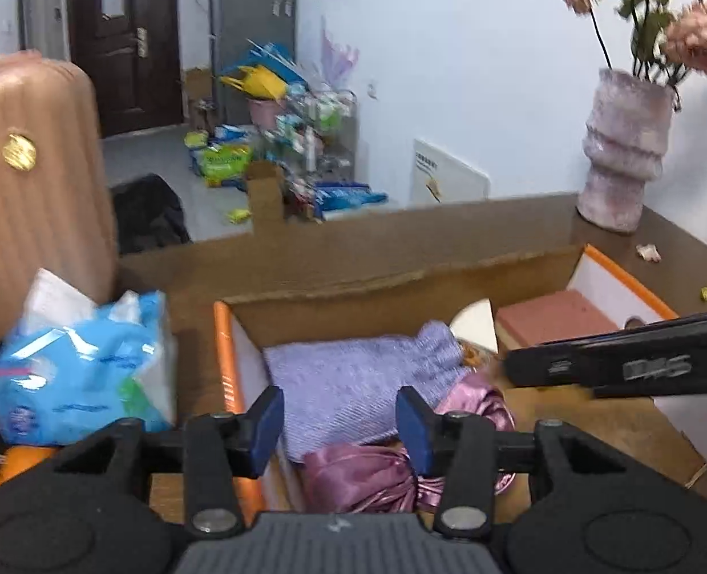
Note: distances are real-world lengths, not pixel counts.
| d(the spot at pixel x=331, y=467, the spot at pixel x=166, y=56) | 4572 mm |
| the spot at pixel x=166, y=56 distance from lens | 3576 mm |
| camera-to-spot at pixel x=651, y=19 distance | 345 mm |
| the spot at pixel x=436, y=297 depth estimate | 325 mm |
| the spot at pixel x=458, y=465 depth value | 77 mm |
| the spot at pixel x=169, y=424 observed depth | 250 mm |
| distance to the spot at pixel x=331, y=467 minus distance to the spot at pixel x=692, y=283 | -258 mm |
